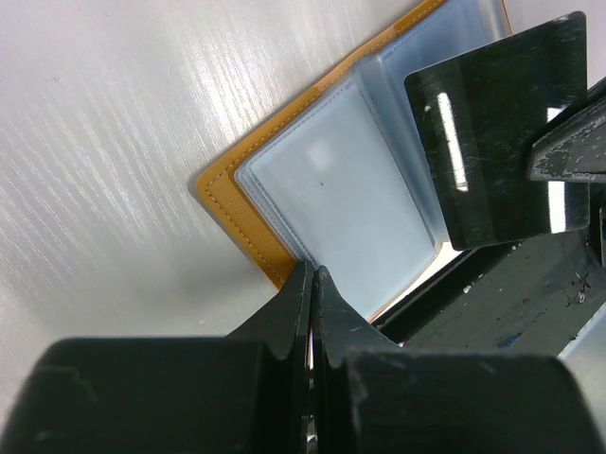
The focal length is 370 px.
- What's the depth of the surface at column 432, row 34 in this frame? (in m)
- about 0.150 m
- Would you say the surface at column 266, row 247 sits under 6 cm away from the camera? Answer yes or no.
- no
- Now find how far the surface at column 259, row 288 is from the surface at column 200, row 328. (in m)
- about 0.026 m
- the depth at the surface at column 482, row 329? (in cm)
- about 22.6 cm
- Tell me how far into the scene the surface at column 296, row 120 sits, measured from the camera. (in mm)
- about 134 mm
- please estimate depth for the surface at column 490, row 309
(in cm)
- about 22.7 cm
